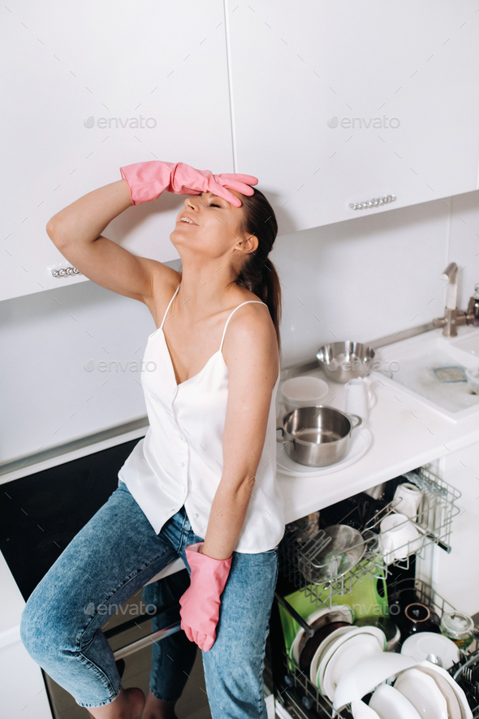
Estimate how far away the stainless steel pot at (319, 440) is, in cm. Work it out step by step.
Edges: (277, 428), (354, 428)
True size: about 21.2 cm
Apparent size = 354 - 277 = 77 px
Focal length: about 600 px
Distance from the camera = focal length * true size / apparent size = 600 * 21.2 / 77 = 165.2 cm
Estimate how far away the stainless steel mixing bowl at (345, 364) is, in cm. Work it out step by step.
Edges: (316, 355), (374, 355)
True size: about 19.0 cm
Apparent size = 374 - 316 = 58 px
Distance from the camera = focal length * true size / apparent size = 600 * 19.0 / 58 = 196.6 cm
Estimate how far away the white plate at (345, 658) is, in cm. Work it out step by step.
Edges: (318, 689), (379, 628)
True size: about 21.3 cm
Apparent size = sqrt((379 - 318)^2 + (689 - 628)^2) = 86 px
Distance from the camera = focal length * true size / apparent size = 600 * 21.3 / 86 = 148.6 cm
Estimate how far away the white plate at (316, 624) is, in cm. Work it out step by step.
Edges: (290, 654), (349, 607)
True size: about 18.9 cm
Apparent size = sqrt((349 - 290)^2 + (654 - 607)^2) = 75 px
Distance from the camera = focal length * true size / apparent size = 600 * 18.9 / 75 = 151.2 cm
